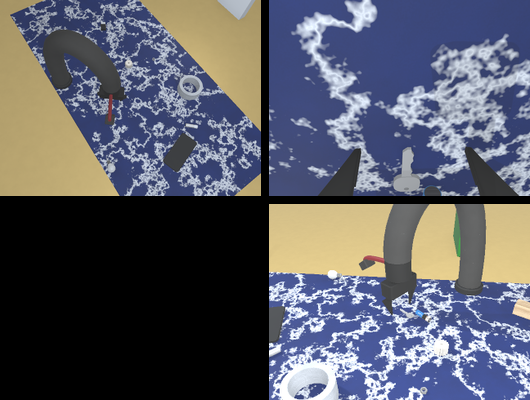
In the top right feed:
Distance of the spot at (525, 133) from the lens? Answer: 14.7 cm
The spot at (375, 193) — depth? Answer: 18.3 cm
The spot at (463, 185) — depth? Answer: 18.3 cm
